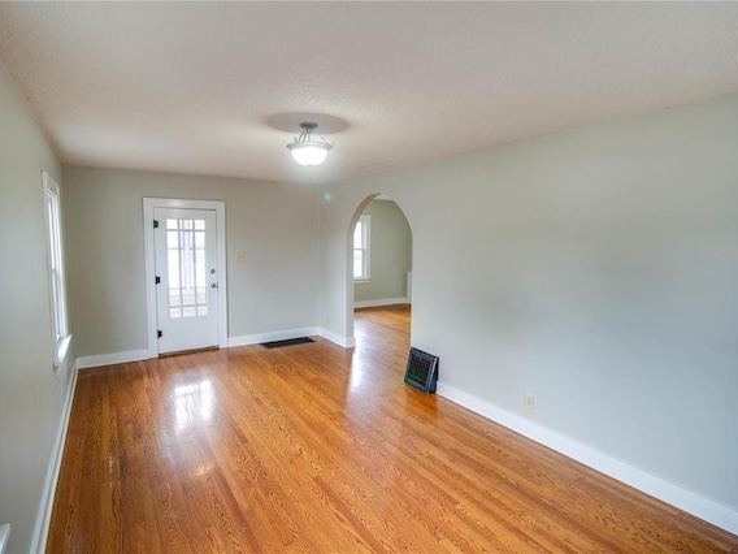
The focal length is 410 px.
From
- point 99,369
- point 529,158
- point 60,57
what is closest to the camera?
point 60,57

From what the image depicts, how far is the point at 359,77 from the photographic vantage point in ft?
6.55

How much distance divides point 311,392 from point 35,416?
2.42 meters

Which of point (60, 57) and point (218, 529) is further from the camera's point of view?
point (218, 529)

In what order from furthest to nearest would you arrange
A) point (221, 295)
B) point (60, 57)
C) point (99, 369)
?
point (221, 295), point (99, 369), point (60, 57)

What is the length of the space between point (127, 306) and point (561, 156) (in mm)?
4877

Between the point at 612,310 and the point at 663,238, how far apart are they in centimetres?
54

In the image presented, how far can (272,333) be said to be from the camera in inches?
235

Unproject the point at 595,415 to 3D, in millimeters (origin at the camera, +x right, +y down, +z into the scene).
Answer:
(1572, 964, 2913)

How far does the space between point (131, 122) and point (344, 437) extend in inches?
110

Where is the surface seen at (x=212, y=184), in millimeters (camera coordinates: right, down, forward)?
(-2075, -1226, 5280)

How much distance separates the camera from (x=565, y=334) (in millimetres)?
3057

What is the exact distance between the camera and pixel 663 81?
2104mm

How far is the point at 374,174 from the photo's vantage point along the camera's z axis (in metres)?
4.91

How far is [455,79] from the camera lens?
80.3 inches

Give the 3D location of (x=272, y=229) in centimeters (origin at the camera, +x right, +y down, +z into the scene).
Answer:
(-141, -68, 581)

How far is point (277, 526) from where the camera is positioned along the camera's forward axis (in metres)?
2.23

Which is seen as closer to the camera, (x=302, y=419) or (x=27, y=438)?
(x=27, y=438)

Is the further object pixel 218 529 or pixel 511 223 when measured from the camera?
pixel 511 223

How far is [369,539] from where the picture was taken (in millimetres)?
2155

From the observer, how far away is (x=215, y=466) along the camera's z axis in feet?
9.07

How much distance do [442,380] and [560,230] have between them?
6.13ft

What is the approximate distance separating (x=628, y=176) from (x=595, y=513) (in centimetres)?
205
